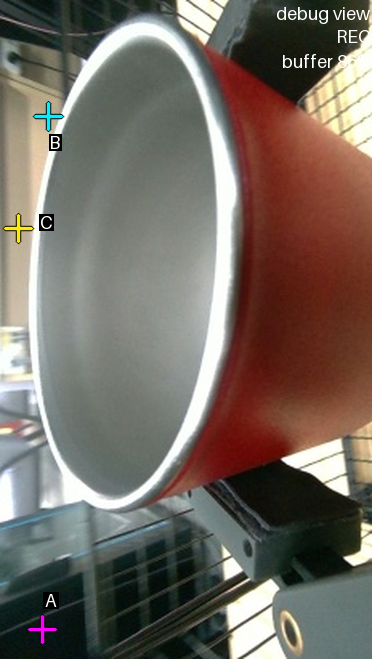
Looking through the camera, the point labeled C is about 1.34 metres away.
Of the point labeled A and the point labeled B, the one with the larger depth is the point labeled B.
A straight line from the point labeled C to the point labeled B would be 0.55 metres long.
